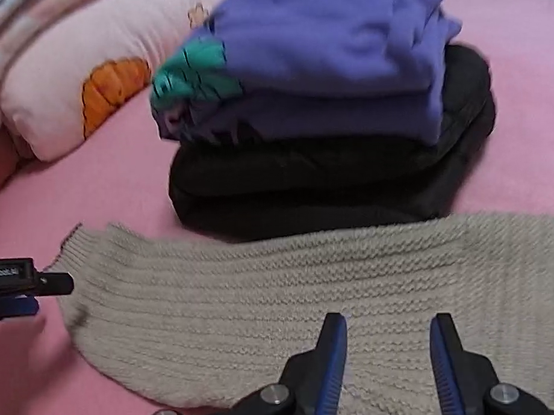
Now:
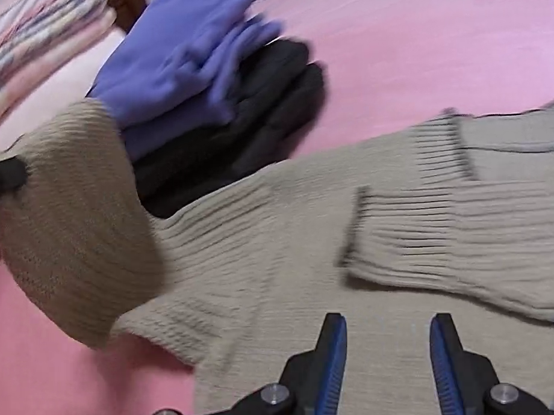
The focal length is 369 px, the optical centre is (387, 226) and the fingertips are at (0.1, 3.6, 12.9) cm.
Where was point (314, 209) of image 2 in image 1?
[514, 289]
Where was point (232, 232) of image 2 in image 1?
[405, 289]
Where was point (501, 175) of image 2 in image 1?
out of view
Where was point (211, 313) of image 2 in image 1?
[384, 410]
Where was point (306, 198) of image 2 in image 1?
[503, 271]
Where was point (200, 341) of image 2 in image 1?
out of view
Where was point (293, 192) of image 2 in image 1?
[488, 258]
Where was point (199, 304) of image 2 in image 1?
[366, 394]
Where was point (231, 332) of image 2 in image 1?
out of view
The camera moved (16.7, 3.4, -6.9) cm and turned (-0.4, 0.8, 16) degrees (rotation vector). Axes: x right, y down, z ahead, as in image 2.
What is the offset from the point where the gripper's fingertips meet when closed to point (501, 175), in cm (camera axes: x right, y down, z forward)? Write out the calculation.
Same point in image 1: out of view, so can't triangulate
Depth: about 31.2 cm
Right of the camera: about 10.0 cm
Down from the camera: about -4.5 cm
From the fingertips = (right, down, depth) - fingertips = (10.0, -4.5, 31.2) - (0.1, 3.6, 12.9) = (9.9, -8.1, 18.3) cm
Between the fingers? no
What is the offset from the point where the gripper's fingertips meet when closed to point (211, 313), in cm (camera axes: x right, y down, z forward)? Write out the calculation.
Same point in image 1: (384, 410)
Lens distortion: too large to triangulate
Depth: about 26.8 cm
Right of the camera: about -14.3 cm
Down from the camera: about 7.1 cm
From the fingertips = (right, down, depth) - fingertips = (-14.3, 7.1, 26.8) - (0.1, 3.6, 12.9) = (-14.4, 3.5, 13.9) cm
Between the fingers? no
